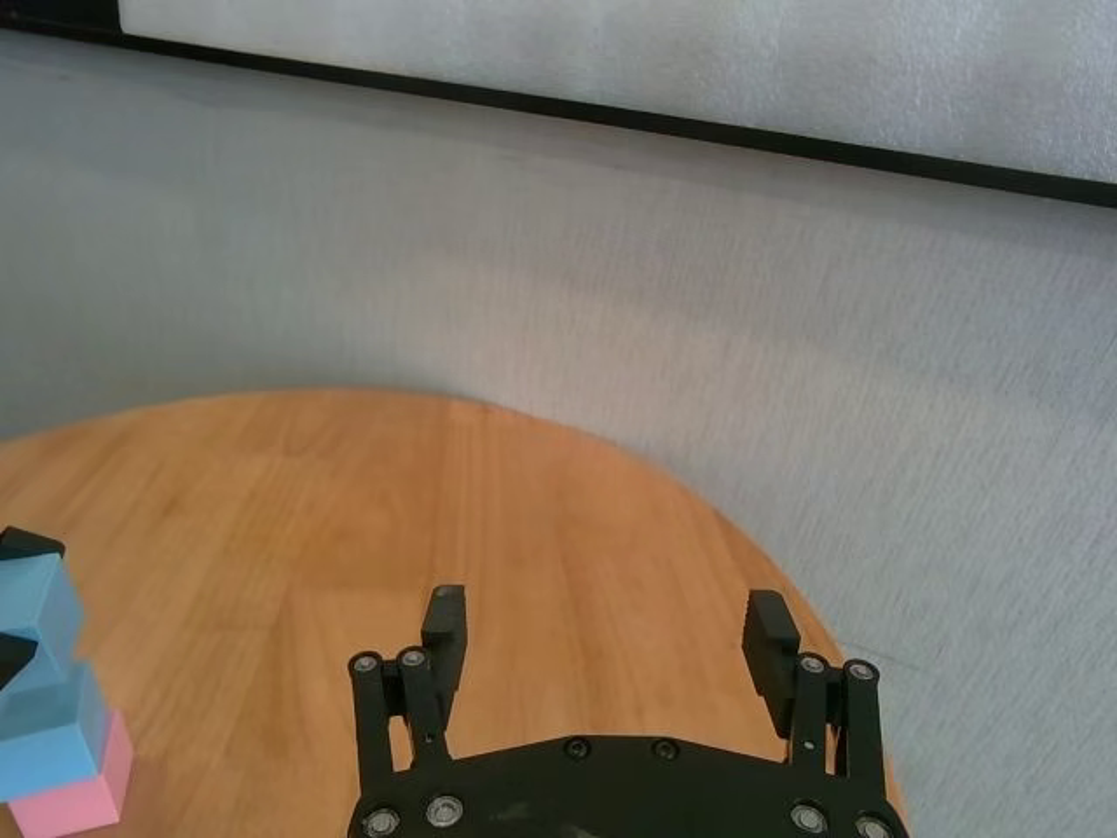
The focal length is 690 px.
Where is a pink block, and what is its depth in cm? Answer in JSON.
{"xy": [88, 803], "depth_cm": 25.2}
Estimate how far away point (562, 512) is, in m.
0.472
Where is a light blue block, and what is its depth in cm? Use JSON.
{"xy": [41, 606], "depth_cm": 21.0}
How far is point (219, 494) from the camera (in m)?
0.451
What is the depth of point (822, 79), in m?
0.387
